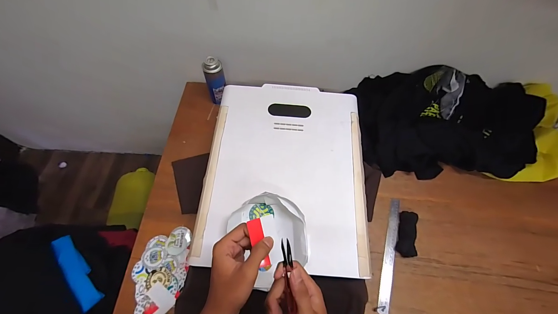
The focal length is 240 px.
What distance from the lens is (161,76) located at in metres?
1.78

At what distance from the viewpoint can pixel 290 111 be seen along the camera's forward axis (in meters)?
0.71

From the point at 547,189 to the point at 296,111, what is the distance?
2.901ft

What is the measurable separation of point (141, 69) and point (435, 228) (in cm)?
192.1

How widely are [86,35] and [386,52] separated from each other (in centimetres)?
168.1

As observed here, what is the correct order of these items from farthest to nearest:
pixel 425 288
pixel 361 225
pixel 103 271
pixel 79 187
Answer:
pixel 79 187, pixel 103 271, pixel 425 288, pixel 361 225

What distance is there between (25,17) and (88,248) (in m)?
1.32

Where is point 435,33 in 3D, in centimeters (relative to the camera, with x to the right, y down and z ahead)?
(52.7, -41.6, 82.2)

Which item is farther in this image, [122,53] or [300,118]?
[122,53]

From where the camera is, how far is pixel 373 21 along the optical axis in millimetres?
862

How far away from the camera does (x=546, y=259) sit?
2.539ft

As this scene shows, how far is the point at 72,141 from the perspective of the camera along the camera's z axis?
5.527 ft

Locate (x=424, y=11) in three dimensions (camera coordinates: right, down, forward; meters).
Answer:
(0.480, -0.479, 0.806)

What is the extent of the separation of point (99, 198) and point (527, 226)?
210.7 cm

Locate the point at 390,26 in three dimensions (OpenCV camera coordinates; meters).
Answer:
(0.394, -0.460, 0.864)

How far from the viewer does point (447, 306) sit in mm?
660

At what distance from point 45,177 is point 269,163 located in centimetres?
178.6

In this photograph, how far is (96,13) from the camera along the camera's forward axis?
1.46 m

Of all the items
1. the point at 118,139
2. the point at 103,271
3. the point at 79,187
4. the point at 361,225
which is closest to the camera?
the point at 361,225

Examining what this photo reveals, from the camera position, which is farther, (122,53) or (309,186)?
(122,53)

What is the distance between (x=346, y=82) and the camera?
3.203 feet

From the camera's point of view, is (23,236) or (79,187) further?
(79,187)

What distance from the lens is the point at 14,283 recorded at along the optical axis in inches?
27.39
